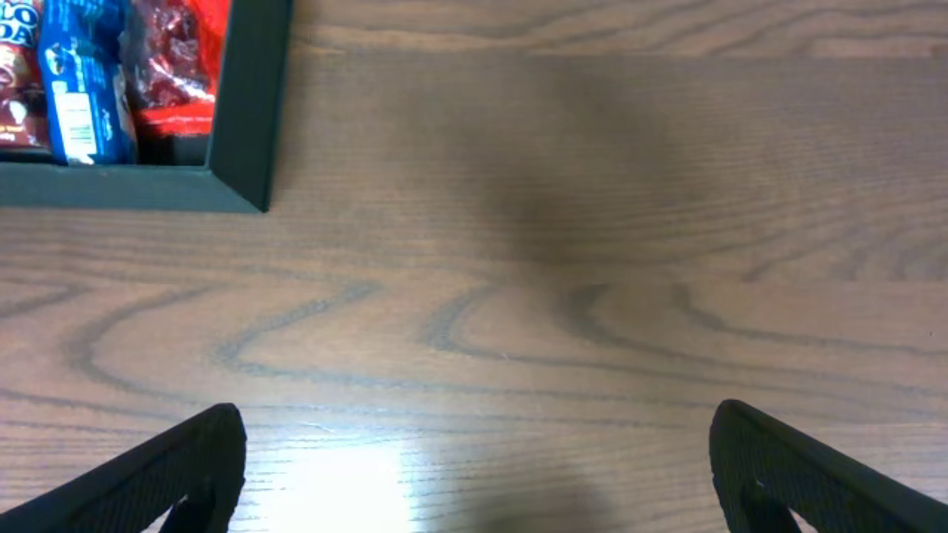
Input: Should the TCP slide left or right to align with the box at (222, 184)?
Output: Left.
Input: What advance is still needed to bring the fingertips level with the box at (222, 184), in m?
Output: 0.191 m.
